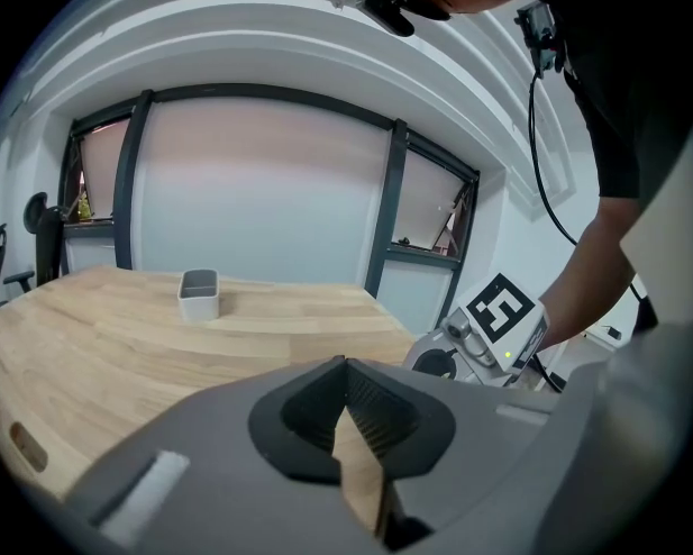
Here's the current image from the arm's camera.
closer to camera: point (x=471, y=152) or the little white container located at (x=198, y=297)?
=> The little white container located at (x=198, y=297)
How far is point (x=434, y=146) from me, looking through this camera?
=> 107.5 cm
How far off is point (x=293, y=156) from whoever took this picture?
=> 86.7 cm
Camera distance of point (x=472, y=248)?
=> 142.8 cm
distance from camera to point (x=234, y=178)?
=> 79.9 cm
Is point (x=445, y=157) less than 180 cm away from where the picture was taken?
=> Yes
